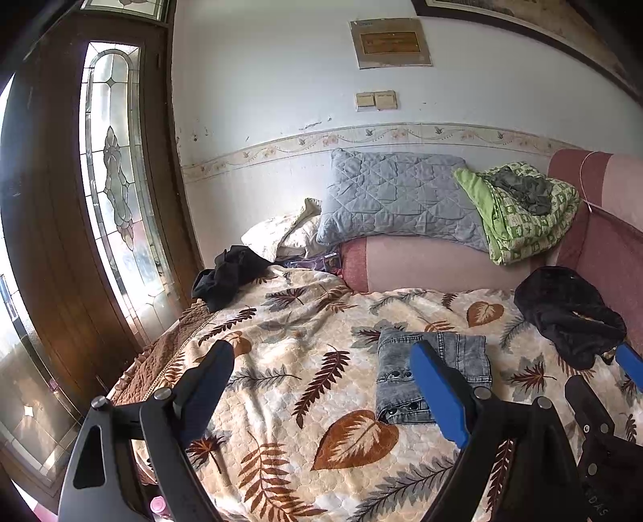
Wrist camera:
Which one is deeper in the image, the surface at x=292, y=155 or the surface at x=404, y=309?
The surface at x=292, y=155 is the farther one.

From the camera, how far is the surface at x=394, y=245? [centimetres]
The surface at x=394, y=245 sits about 80.5cm away.

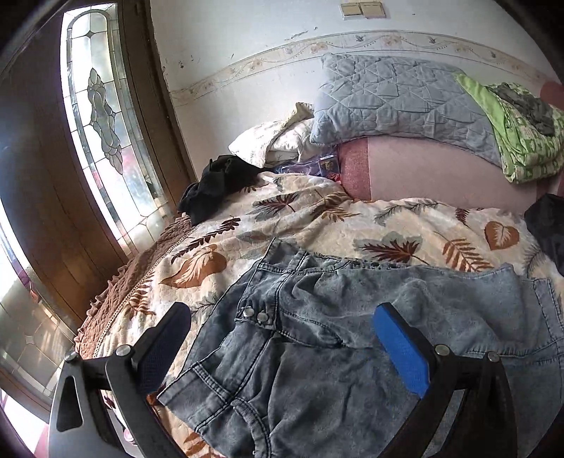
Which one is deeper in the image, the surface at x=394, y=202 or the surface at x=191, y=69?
The surface at x=191, y=69 is the farther one.

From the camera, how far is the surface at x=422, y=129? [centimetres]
The surface at x=422, y=129 sits about 43.7cm away.

